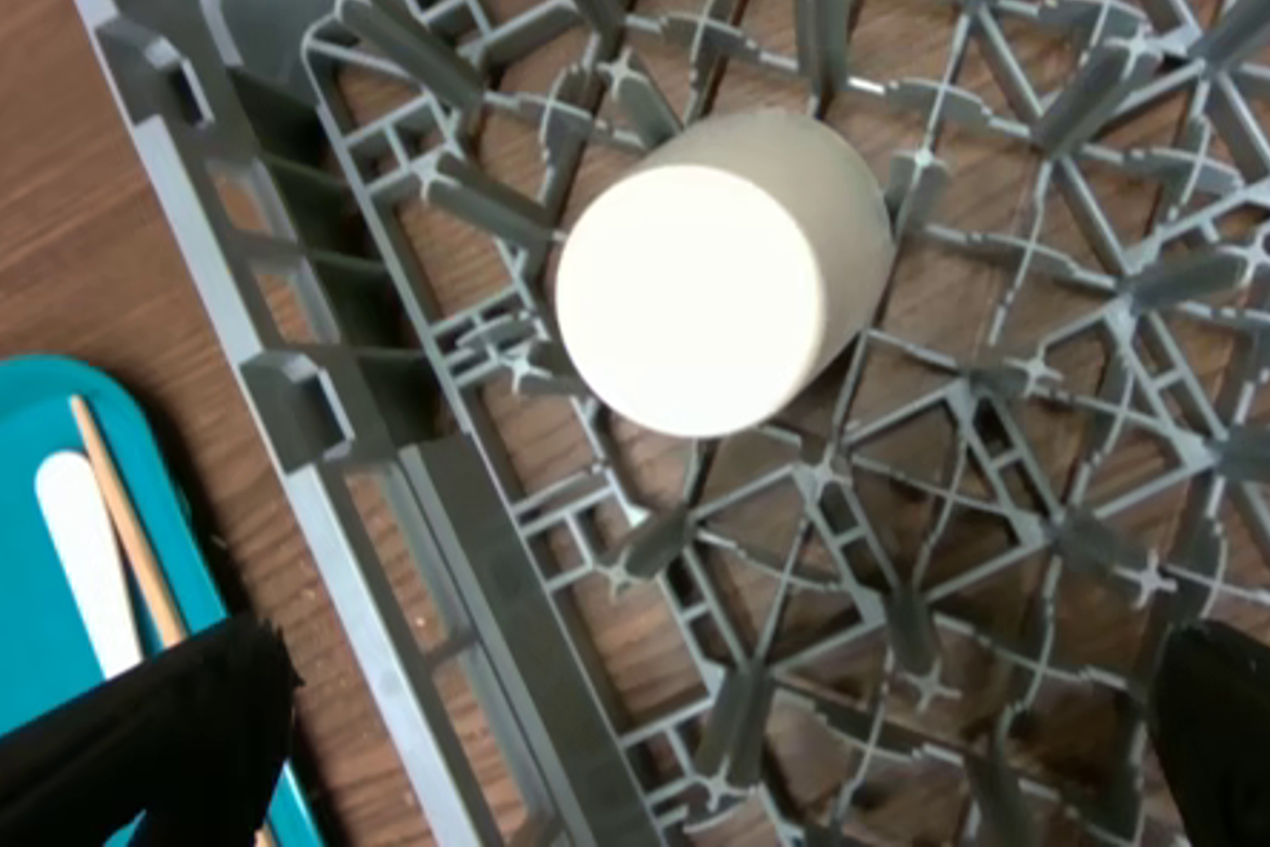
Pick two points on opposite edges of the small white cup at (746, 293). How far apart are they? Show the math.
True size ≈ 5.6 cm
Endpoints: (626, 173), (823, 369)
Size in the image = sqrt((823 - 626)^2 + (369 - 173)^2) = 278 px
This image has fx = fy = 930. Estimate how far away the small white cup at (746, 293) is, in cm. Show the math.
Depth = focal length * true size / size in the image = 930 * 5.6 / 278 = 18.7 cm
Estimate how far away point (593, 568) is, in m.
0.284
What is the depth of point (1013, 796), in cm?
24.1
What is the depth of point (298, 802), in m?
0.297
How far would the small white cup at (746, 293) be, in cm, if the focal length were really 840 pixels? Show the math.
Depth = focal length * true size / size in the image = 840 * 5.6 / 278 = 16.9 cm
